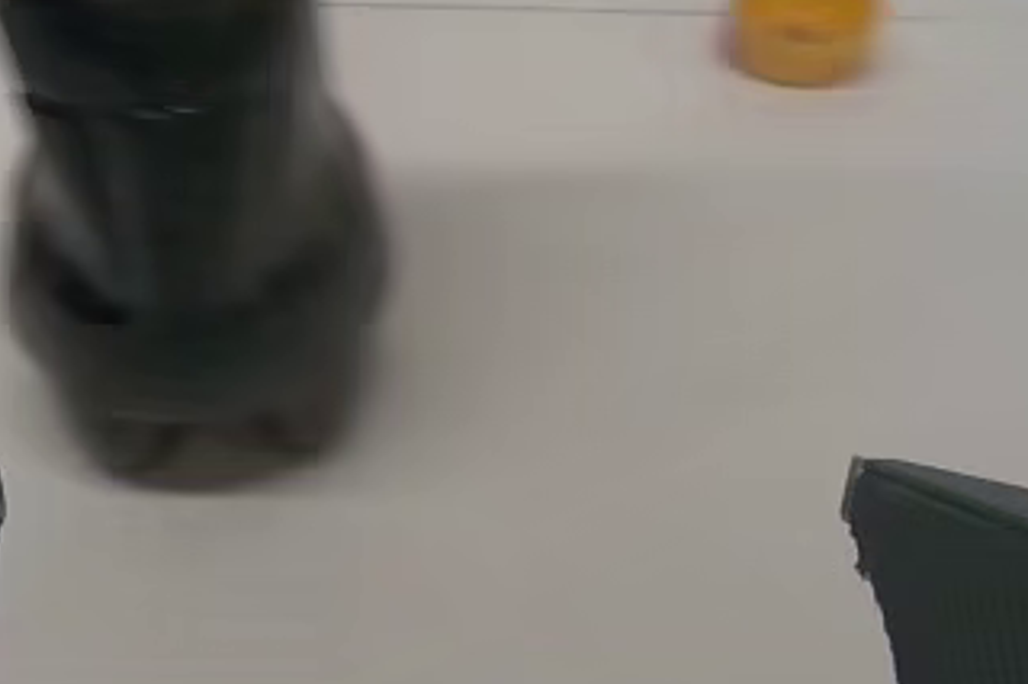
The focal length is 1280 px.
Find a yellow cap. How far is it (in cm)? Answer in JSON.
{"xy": [807, 14], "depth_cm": 27.4}
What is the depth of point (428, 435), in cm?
19.9
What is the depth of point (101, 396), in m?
0.180
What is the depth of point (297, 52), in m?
0.160
